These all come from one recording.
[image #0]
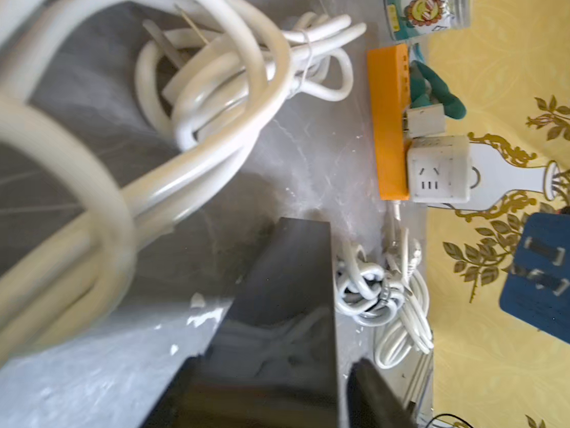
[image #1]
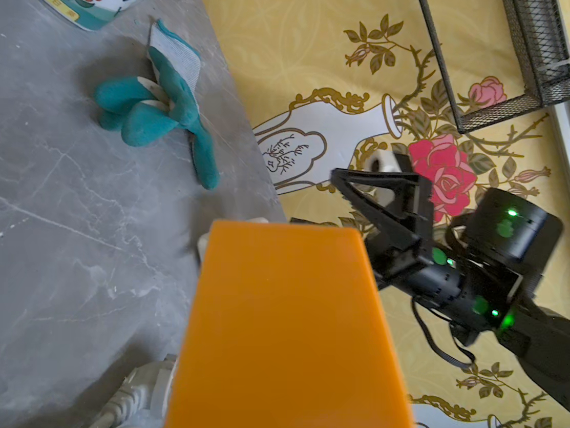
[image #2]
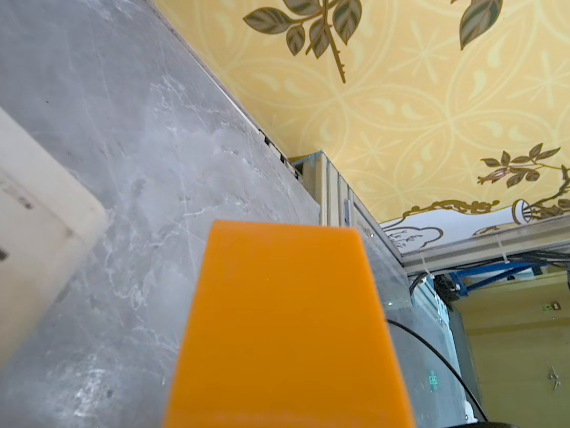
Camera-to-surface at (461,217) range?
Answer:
0.531 m
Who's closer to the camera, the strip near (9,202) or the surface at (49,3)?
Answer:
the strip near (9,202)
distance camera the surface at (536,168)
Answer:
0.442 m
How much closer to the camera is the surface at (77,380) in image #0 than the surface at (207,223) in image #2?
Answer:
0.112 m
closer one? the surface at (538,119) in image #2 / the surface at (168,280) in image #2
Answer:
the surface at (168,280) in image #2
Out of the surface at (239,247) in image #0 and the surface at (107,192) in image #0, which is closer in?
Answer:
the surface at (107,192) in image #0
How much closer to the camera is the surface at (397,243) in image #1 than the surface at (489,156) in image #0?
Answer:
0.408 m
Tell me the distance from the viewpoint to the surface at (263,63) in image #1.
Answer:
0.546 m
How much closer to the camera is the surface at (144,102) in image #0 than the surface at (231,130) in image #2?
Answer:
0.155 m
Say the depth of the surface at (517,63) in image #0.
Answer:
0.619 m
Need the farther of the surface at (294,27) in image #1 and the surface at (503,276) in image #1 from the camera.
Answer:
the surface at (294,27) in image #1
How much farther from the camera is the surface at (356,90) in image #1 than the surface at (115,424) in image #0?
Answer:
0.390 m
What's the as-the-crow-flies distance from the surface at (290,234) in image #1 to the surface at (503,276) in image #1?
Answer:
0.282 m
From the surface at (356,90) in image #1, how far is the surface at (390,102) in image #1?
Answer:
0.053 m
